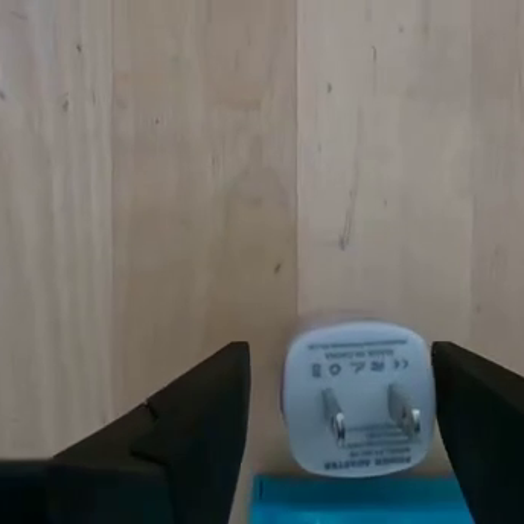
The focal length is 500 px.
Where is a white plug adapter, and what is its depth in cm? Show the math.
Location: (358, 381)
Opposite edges: (351, 322), (364, 475)
Size in the image = √((364 - 351)² + (475 - 322)²) = 154 px
Real size ≈ 2.8 cm
Distance from the camera = focal length · real size / size in the image = 500 · 2.8 / 154 = 9.1 cm
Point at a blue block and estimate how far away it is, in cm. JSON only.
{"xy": [386, 512], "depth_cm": 11.5}
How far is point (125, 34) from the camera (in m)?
0.124
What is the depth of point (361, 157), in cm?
12.7
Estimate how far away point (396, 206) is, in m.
0.128
